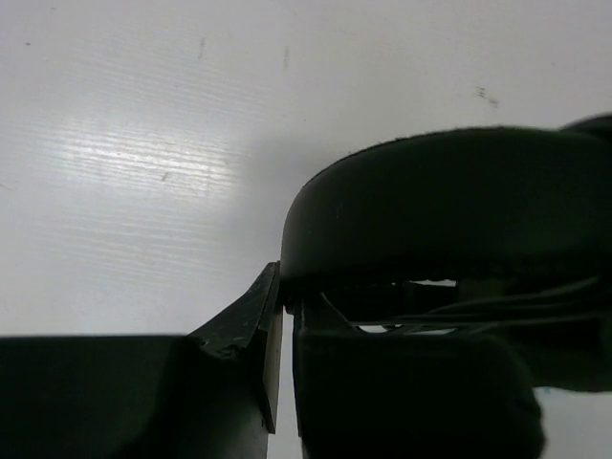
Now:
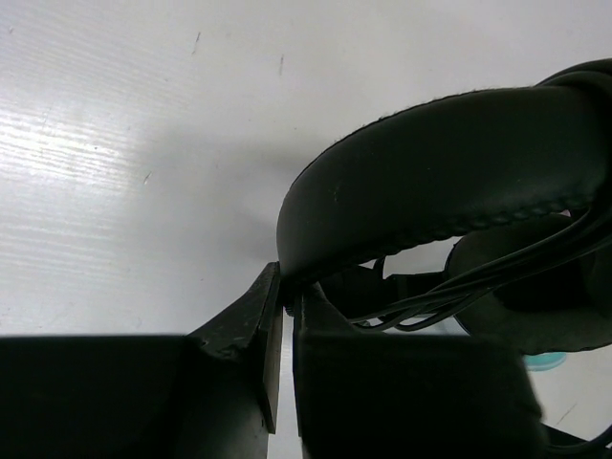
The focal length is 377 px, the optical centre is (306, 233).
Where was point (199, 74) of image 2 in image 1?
[205, 77]
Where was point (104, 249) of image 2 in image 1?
[130, 244]
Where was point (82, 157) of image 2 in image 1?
[107, 163]
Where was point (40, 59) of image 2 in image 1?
[70, 81]
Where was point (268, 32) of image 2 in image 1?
[270, 27]
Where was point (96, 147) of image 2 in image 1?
[118, 153]
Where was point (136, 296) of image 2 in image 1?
[160, 288]
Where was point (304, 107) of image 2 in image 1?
[313, 98]
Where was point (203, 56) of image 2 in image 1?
[208, 60]
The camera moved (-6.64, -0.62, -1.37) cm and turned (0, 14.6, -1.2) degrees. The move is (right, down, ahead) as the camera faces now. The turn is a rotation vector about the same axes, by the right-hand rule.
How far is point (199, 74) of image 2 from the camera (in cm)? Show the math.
Match in image 1: (205, 77)
Lens distortion: small
Corrected for the turn = (205, 77) rotated by (0, -14.6, 1.2) degrees = (96, 57)
Disparity in x = 96 − 199 = -103 px
Pixels from centre = 96 − 306 = -210 px
Depth = (focal length × move right − pixels from centre × move ahead) ÷ disparity = (377 × (-6.64) − (-210) × (-1.37)) ÷ (-103) = (-2503.28 − 287.7) ÷ (-103) = -2790.98 ÷ (-103) = 27.1 cm
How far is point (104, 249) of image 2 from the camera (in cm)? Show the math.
Match in image 1: (130, 244)
Lens distortion: small
Corrected for the turn = (130, 244) rotated by (0, -14.6, 1.2) degrees = (-6, 240)
Disparity in x = -6 − 104 = -110 px
Pixels from centre = -6 − 306 = -312 px
Depth = (focal length × move right − pixels from centre × move ahead) ÷ disparity = (377 × (-6.64) − (-312) × (-1.37)) ÷ (-110) = (-2503.28 − 427.44) ÷ (-110) = -2930.72 ÷ (-110) = 26.6 cm
